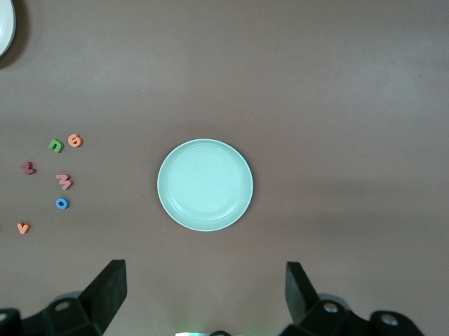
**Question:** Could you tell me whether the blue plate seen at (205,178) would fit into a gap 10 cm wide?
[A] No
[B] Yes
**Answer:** A

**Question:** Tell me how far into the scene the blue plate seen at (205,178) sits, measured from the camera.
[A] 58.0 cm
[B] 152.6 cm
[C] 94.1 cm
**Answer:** A

